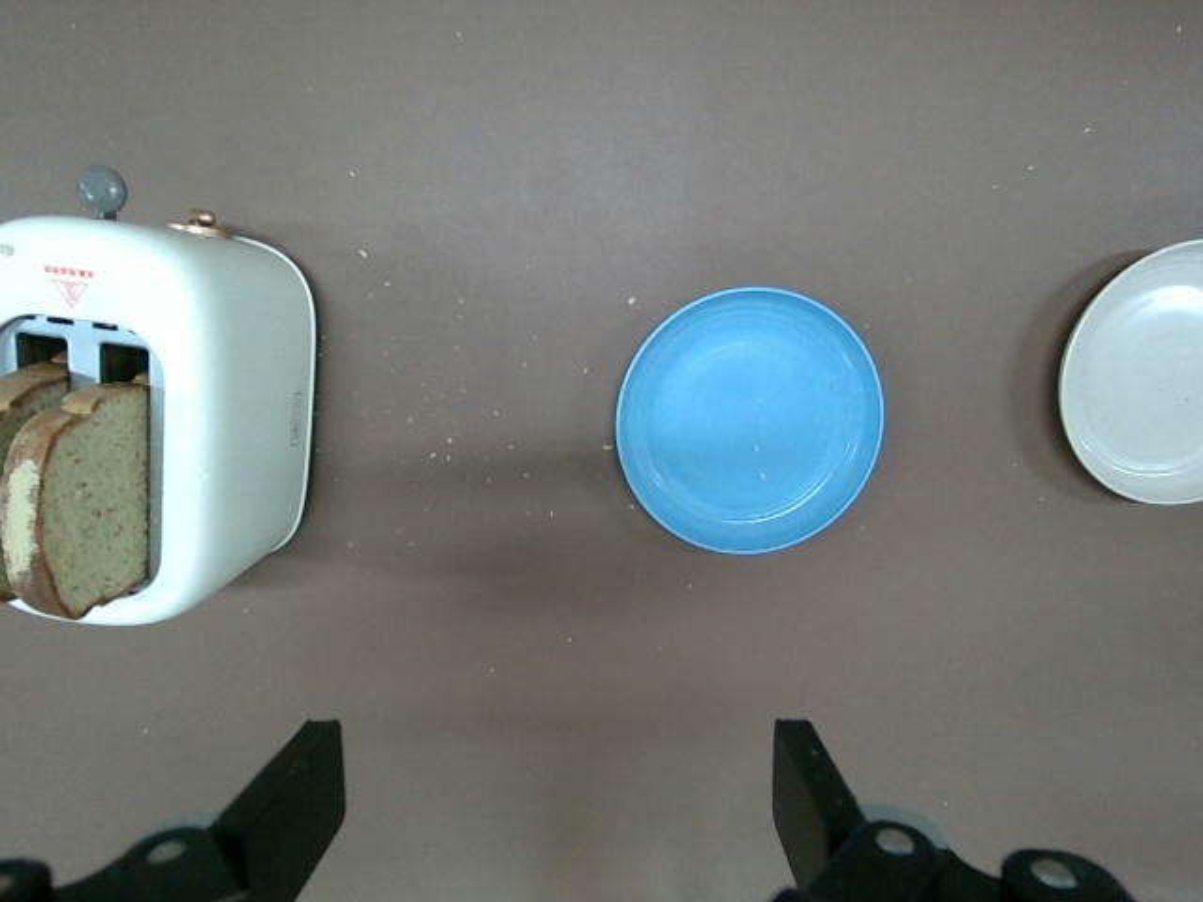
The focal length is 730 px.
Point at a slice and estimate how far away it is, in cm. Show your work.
Position in the image: (78, 480)
Opposite edges: (74, 393), (74, 617)
Size in the image = 617 - 393 = 224 px
Physical size: about 10.7 cm
Depth = focal length * physical size / size in the image = 730 * 10.7 / 224 = 34.9 cm
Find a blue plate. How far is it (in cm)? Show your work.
Position in the image: (749, 423)
Opposite edges: (617, 420), (882, 420)
Size in the image = 882 - 617 = 265 px
Physical size: about 19.9 cm
Depth = focal length * physical size / size in the image = 730 * 19.9 / 265 = 54.8 cm
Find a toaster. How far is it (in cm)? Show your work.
Position in the image: (194, 305)
Opposite edges: (157, 228), (157, 621)
Size in the image = 621 - 228 = 393 px
Physical size: about 21.7 cm
Depth = focal length * physical size / size in the image = 730 * 21.7 / 393 = 40.3 cm
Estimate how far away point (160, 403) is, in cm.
38.2
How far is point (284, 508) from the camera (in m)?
0.51
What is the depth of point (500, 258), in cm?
52.9
